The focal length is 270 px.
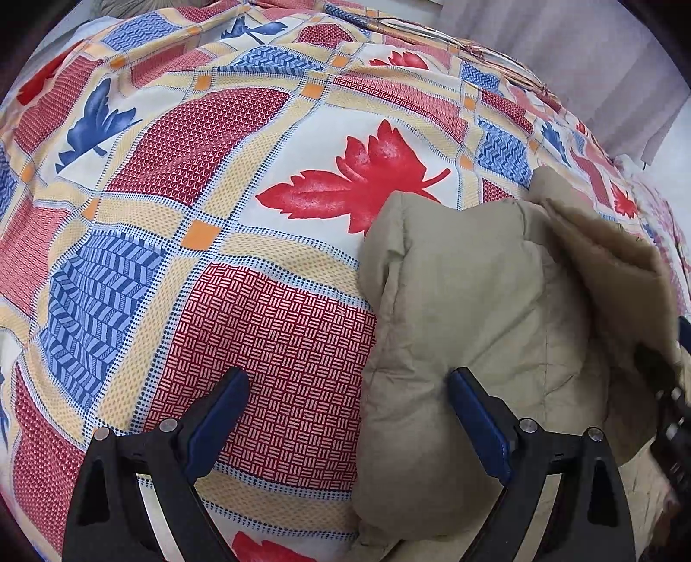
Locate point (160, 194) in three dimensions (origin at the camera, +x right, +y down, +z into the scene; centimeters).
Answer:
(-11.4, -6.2, 12.4)

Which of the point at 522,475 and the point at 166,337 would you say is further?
the point at 166,337

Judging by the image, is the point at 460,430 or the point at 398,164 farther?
the point at 398,164

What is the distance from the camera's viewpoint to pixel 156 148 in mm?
138

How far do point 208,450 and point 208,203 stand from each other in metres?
0.130

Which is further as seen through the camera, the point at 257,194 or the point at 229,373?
the point at 257,194

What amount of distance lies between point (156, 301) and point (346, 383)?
10.2 centimetres

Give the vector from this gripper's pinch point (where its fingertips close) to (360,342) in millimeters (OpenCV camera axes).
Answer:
(6, -12, -2)

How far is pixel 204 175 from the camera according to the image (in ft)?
0.449

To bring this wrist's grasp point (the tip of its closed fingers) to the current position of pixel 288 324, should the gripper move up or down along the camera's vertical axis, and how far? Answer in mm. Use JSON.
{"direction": "up", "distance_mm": 21}

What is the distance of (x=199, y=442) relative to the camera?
0.206 feet

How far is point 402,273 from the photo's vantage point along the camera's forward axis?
0.116 meters

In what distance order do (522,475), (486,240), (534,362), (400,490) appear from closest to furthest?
(522,475) < (400,490) < (534,362) < (486,240)

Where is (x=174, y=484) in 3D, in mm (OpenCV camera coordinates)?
(-42, 46, 42)

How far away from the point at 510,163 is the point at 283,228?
29.5cm

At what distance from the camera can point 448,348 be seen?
10.6 centimetres

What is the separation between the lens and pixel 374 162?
18.9 cm

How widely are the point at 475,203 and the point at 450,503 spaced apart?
227 mm

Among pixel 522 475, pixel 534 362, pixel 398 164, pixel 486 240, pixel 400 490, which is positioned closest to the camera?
pixel 522 475

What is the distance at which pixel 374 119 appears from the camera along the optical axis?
0.195m

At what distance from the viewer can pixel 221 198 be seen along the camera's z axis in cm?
13.9

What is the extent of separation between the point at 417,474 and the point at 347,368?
5.9 centimetres

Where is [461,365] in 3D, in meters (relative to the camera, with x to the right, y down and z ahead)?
(0.049, 0.030, 0.105)

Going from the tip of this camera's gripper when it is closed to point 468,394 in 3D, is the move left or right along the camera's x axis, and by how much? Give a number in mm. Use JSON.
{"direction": "right", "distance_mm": 44}

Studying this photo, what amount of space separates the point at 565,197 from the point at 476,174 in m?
0.097

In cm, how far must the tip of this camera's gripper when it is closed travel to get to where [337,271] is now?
4.9

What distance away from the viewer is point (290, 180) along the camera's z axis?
159mm
